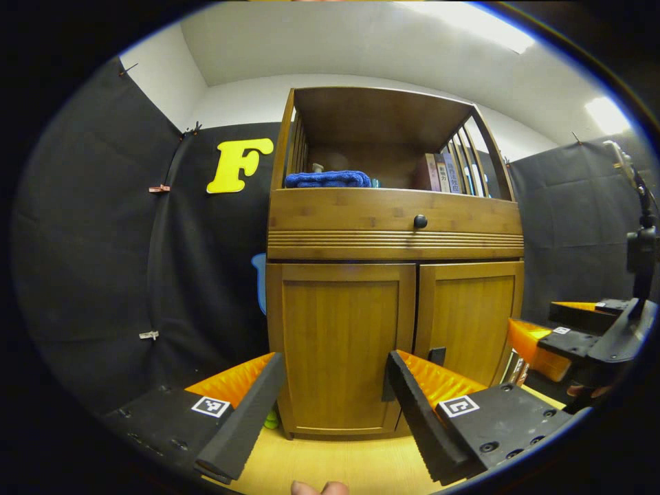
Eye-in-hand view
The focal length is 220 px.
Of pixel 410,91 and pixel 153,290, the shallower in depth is pixel 410,91.
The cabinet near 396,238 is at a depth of 15 in.
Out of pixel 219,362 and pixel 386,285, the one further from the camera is pixel 219,362.
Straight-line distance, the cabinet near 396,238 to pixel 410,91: 21 in.
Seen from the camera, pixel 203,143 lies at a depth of 34 in.
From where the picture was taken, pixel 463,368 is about 14 in away.
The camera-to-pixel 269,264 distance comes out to 16 in.
